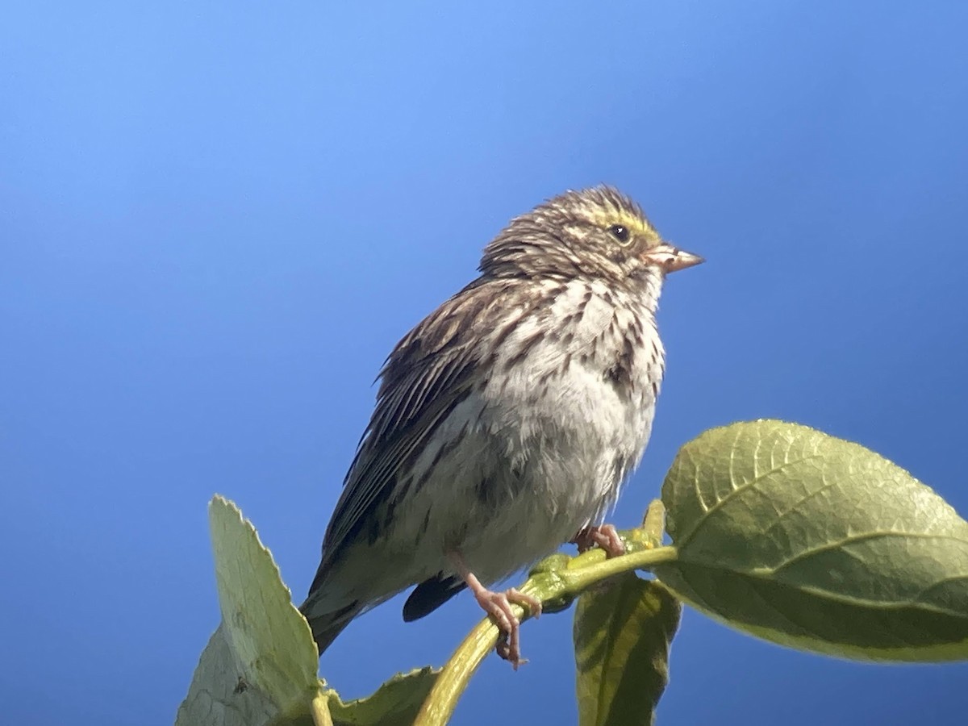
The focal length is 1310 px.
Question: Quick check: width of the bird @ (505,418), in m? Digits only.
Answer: 0.050

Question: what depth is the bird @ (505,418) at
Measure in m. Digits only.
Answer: 0.233

